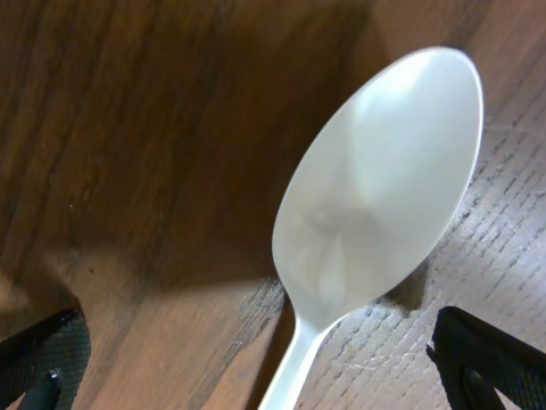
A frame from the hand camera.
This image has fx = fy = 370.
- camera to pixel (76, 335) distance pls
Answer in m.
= 0.089
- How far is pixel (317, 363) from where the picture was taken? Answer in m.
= 0.110
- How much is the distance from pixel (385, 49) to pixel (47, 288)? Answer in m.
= 0.097
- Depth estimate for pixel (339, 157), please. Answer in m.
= 0.082
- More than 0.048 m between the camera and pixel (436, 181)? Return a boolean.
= True
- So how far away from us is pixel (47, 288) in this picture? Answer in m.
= 0.089
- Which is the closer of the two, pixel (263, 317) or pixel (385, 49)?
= pixel (385, 49)
